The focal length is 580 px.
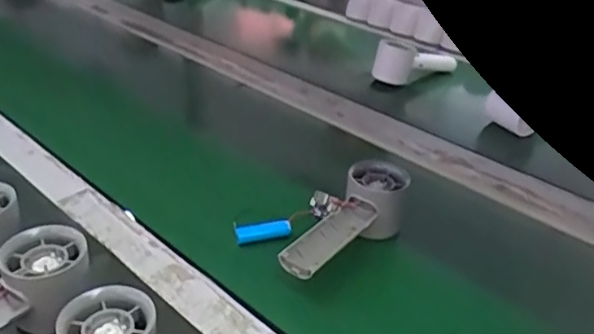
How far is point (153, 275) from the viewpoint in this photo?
46.6 centimetres

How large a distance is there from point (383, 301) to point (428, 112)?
442 mm

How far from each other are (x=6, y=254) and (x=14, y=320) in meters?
0.050

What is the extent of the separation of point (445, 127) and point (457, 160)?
33.1 cm

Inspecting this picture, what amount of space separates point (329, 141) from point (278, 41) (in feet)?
0.997

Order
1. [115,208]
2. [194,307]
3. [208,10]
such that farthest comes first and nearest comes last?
[208,10], [115,208], [194,307]

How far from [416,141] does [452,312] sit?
0.669 feet

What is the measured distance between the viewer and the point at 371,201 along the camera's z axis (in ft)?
1.717

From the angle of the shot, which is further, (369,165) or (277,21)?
(277,21)

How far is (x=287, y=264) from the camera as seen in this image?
0.461 m

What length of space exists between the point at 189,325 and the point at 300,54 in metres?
1.186

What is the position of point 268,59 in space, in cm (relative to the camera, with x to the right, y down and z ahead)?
(-7.2, -27.4, 147.9)

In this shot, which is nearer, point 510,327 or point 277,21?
point 510,327

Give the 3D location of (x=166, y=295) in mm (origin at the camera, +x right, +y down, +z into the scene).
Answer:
(-102, 100, 451)

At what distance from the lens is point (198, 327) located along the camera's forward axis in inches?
16.74

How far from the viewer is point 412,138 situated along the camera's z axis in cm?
69.8

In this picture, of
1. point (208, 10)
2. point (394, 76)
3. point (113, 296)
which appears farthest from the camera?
point (208, 10)

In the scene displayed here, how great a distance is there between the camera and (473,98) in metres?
0.977

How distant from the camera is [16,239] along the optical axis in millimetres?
415

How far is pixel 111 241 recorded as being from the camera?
1.641 ft

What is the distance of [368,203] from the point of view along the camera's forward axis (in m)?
0.525

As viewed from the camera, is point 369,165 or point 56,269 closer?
point 56,269

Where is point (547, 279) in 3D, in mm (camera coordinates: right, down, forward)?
(298, 133, 689)
